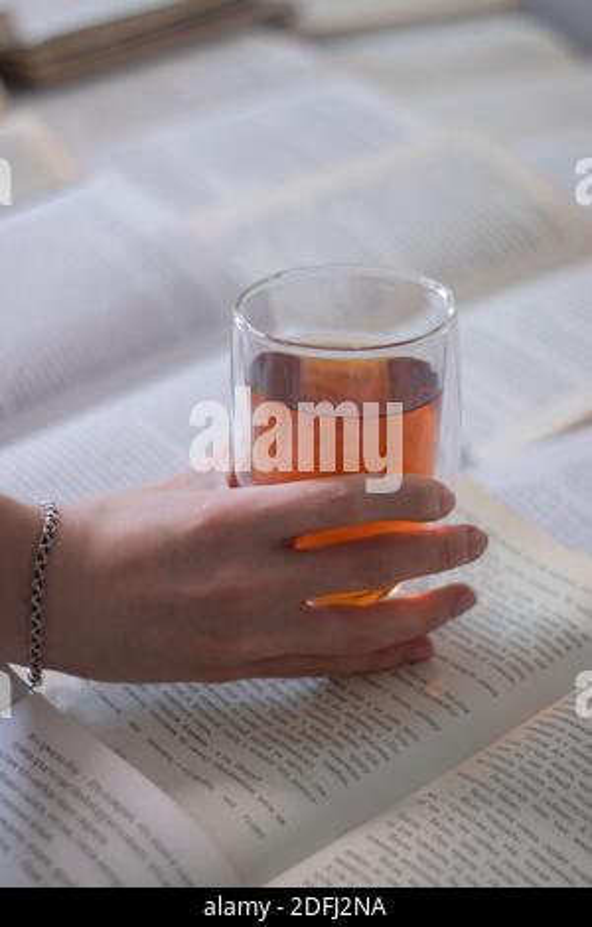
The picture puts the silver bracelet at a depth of 68.1 cm.
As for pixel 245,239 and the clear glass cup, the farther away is pixel 245,239.
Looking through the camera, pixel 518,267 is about 102.5 cm away.
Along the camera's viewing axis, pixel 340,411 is 68.1 cm out.
